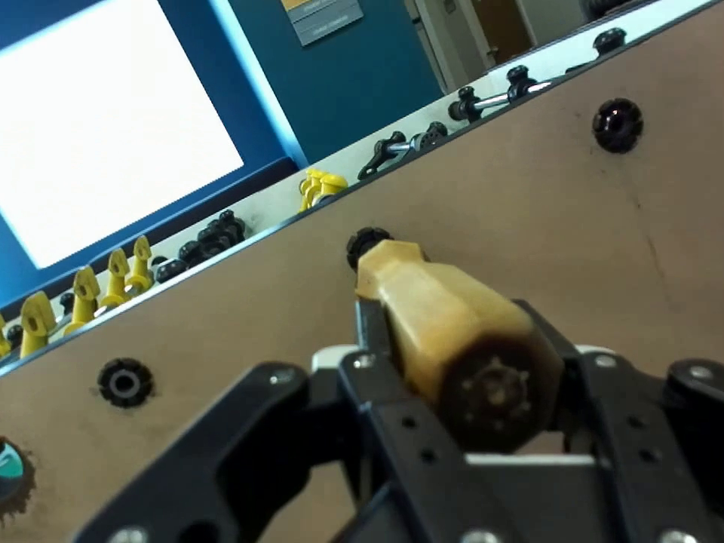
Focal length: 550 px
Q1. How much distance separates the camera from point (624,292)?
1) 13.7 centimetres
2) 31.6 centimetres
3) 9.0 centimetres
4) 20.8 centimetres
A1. 2

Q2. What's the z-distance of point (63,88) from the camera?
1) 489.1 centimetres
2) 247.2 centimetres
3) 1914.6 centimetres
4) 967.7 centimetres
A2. 2

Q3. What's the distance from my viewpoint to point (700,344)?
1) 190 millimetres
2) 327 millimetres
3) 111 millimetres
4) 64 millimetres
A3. 2

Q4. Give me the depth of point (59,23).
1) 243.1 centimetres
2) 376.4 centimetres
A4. 1

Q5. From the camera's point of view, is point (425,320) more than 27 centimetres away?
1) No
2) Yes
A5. 1

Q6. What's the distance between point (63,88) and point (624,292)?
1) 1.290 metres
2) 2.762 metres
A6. 2

